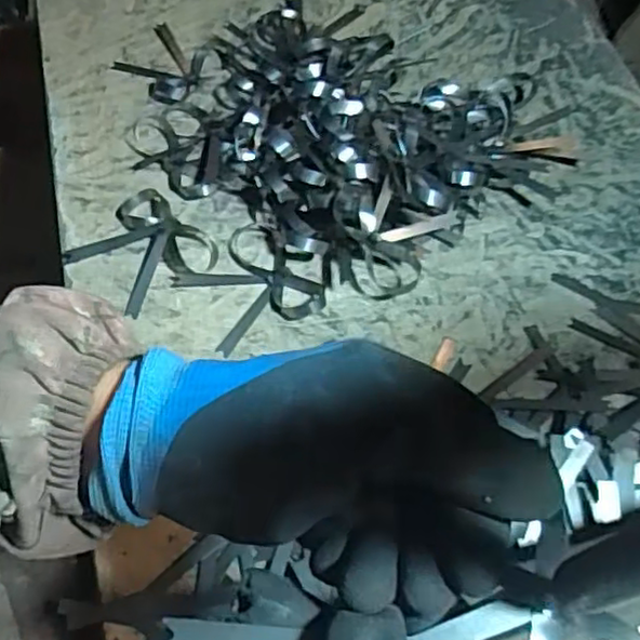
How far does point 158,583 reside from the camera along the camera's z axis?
42.0 cm

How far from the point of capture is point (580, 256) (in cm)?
60.7

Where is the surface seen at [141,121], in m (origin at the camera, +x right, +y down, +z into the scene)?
(-0.153, -0.168, 0.592)

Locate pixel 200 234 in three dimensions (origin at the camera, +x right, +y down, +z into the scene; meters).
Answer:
(-0.094, -0.066, 0.542)

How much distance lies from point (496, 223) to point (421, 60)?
0.194m

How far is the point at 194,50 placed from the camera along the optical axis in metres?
0.643

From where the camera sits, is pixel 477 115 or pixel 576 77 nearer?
pixel 477 115

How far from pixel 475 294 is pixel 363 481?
1.207 feet

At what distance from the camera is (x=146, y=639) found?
1.316 feet

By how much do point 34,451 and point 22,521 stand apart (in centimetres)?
2.8

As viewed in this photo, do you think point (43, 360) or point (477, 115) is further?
point (477, 115)

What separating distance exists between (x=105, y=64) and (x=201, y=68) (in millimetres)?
86

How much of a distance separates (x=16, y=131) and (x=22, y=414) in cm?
86.9

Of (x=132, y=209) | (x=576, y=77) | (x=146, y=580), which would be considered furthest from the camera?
(x=576, y=77)

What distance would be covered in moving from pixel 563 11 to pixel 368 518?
679 mm

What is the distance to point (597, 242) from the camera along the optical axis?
2.022ft

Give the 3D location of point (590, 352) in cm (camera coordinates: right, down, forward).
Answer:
(19.1, 2.4, 55.6)

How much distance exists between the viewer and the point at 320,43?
1.960 ft

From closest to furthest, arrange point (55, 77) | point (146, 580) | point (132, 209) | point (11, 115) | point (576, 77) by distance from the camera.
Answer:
point (146, 580)
point (132, 209)
point (55, 77)
point (576, 77)
point (11, 115)

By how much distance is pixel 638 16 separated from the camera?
52.26 inches

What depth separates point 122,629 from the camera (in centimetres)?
40.1

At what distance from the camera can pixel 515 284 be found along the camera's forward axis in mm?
578

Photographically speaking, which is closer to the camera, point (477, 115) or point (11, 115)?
point (477, 115)
